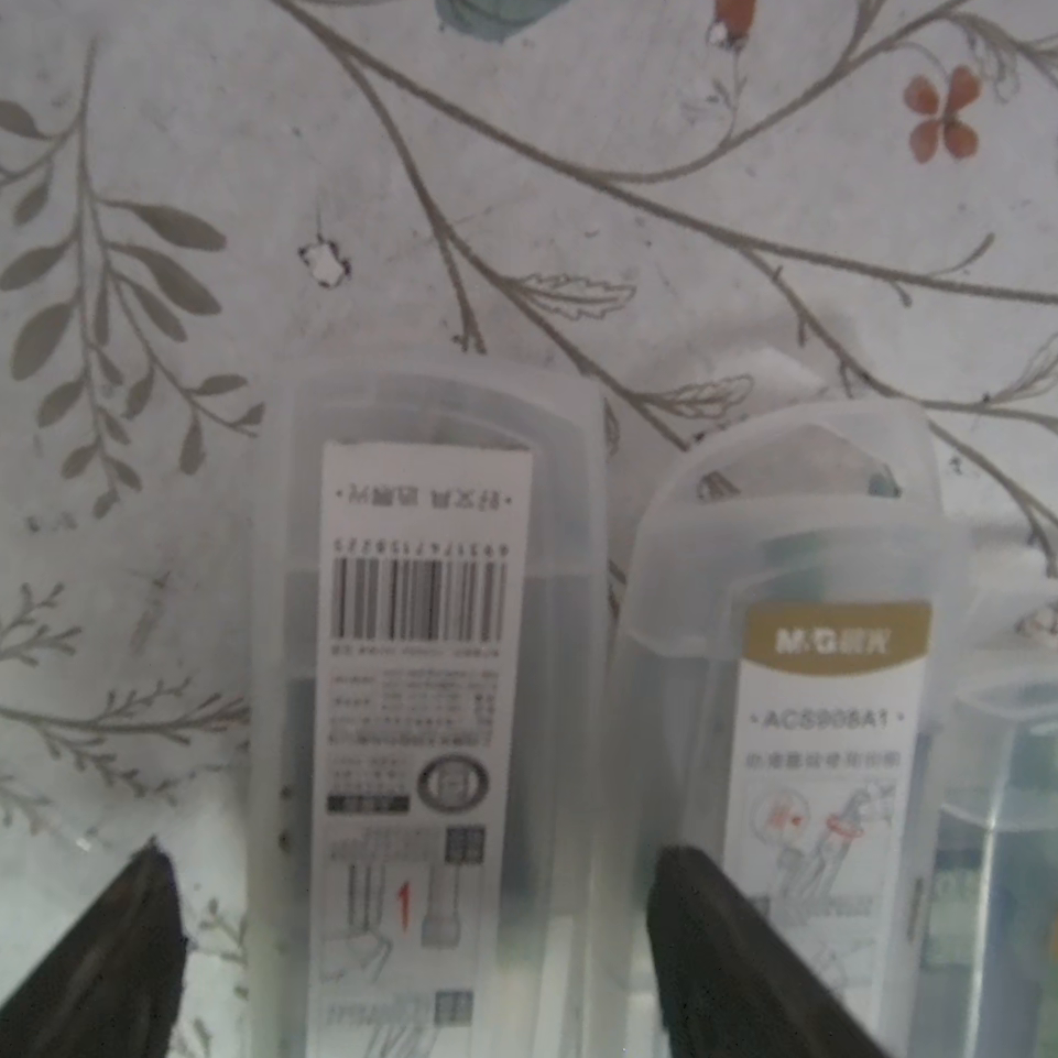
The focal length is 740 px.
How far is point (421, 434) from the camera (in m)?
0.102
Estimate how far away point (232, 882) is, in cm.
11.0
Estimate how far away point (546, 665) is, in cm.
10.3
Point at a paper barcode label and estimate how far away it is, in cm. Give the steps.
Location: (422, 562)
Edges: (314, 788), (505, 796)
Size in the image = sqrt((505 - 314)^2 + (796 - 788)^2) = 191 px
True size ≈ 2.4 cm
Distance = focal length * true size / size in the image = 740 * 2.4 / 191 = 9.3 cm
